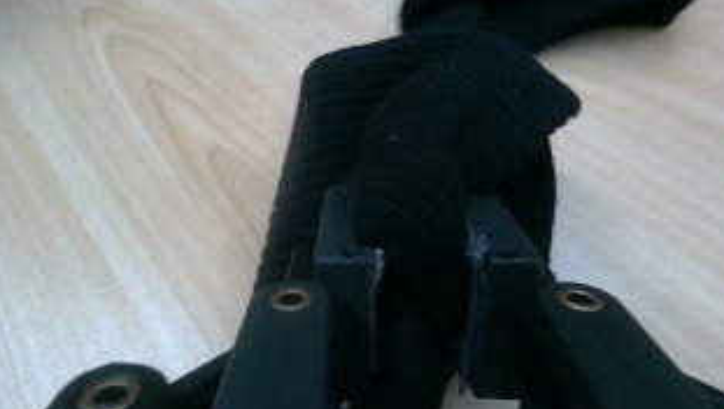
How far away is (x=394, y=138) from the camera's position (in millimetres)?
89

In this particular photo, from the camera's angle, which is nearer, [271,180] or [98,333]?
[98,333]

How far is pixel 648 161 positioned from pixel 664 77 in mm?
39

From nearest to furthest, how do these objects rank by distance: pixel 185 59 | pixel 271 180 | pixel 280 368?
pixel 280 368 < pixel 271 180 < pixel 185 59

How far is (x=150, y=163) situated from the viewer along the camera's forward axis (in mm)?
171

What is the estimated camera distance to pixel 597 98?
0.170 meters

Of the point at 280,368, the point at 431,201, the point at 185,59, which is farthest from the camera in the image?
the point at 185,59

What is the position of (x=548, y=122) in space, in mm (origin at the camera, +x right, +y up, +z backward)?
(35, 16, -96)

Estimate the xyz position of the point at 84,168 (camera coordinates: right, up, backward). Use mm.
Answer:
(-96, 12, -172)

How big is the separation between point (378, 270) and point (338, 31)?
5.81 inches

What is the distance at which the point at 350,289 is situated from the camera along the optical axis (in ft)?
0.247

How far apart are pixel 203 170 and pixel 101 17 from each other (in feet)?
0.359

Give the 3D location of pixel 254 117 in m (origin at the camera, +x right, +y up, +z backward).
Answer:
(-0.038, 0.031, -0.179)

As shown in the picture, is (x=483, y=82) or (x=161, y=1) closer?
(x=483, y=82)

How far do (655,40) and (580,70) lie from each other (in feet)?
0.106

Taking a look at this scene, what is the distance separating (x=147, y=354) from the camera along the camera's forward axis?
5.24 inches

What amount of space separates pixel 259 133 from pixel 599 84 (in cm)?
11.8

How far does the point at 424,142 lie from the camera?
87 millimetres

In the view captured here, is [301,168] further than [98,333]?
No

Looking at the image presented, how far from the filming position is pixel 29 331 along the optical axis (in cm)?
14.0

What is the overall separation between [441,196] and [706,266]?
0.095 m

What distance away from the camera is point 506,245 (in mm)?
77

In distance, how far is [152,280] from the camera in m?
0.146
